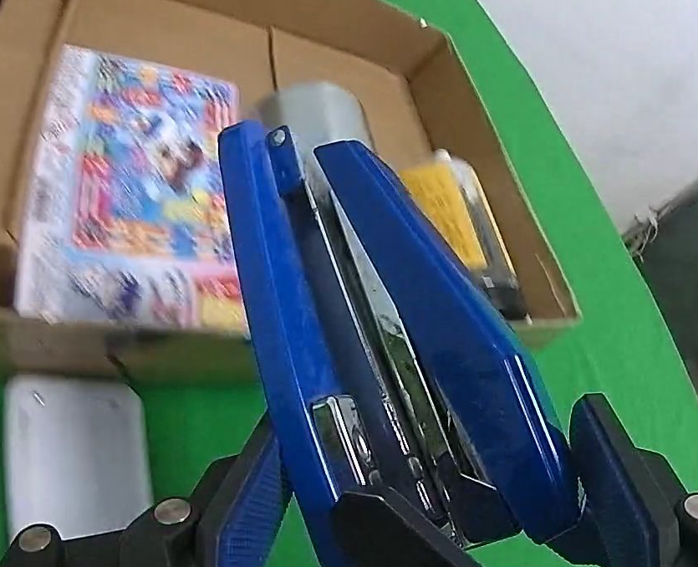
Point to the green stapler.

not visible

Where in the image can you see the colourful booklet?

[138, 185]

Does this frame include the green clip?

no

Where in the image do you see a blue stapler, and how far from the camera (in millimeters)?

[355, 327], 132 mm

